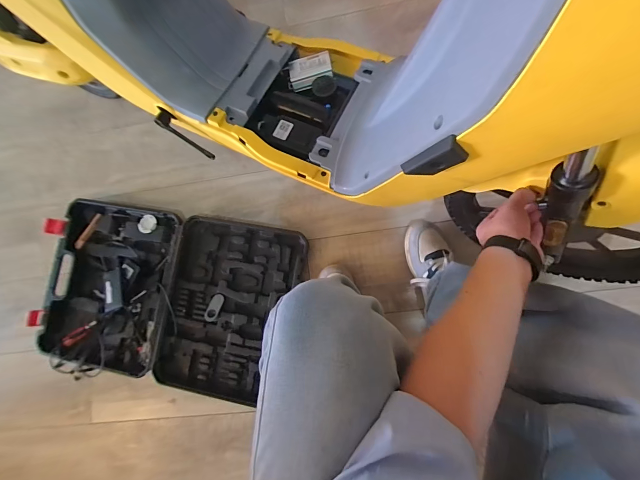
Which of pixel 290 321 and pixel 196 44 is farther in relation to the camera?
pixel 196 44

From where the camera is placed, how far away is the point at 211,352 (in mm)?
756

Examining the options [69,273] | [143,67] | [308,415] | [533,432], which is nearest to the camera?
[308,415]

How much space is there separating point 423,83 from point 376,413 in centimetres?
34.7

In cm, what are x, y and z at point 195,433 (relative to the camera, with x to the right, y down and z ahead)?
(-29.3, 45.7, 75.5)

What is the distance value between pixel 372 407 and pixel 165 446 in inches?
29.55

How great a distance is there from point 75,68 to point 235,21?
1.166 ft

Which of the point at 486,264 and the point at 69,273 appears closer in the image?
the point at 486,264

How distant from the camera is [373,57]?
584 millimetres

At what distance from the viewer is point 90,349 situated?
2.440 feet

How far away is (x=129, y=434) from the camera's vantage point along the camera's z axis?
791mm

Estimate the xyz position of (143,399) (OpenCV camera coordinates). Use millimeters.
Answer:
(-422, 380, 762)

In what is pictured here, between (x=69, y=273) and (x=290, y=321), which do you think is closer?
(x=290, y=321)

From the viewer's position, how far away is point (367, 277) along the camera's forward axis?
0.775 m

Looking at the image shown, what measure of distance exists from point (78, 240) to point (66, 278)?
9.9 centimetres

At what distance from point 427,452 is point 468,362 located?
0.094 metres

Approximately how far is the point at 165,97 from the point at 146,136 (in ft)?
1.307

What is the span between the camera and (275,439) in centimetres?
25.9

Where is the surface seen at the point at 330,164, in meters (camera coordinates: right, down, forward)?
(0.017, -0.121, 0.513)

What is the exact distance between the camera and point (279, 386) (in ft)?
0.851

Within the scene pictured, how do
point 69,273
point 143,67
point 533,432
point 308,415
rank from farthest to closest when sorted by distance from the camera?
point 69,273, point 143,67, point 533,432, point 308,415

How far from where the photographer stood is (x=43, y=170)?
87.7 cm

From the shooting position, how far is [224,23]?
544 millimetres
